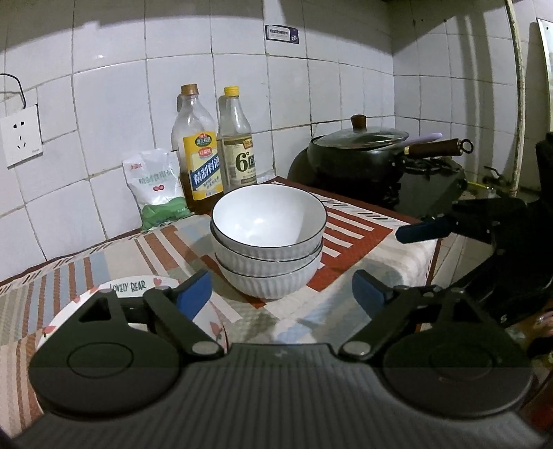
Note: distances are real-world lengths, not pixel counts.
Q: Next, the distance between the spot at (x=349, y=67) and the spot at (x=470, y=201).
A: Around 78.2 centimetres, point to point.
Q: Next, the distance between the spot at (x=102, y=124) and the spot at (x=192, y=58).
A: Around 23.2 centimetres, point to point.
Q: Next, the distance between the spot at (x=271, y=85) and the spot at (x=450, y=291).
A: Around 64.8 centimetres, point to point.
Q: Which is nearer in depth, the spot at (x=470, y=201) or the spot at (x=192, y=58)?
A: The spot at (x=470, y=201), it seems.
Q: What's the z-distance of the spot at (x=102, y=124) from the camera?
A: I'd say 38.1 centimetres.
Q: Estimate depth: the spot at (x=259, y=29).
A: Around 53.0 centimetres.
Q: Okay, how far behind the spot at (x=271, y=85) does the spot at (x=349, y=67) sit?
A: The spot at (x=349, y=67) is farther by 17.7 centimetres.
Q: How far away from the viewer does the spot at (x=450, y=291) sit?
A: It's about 8.4 centimetres away.
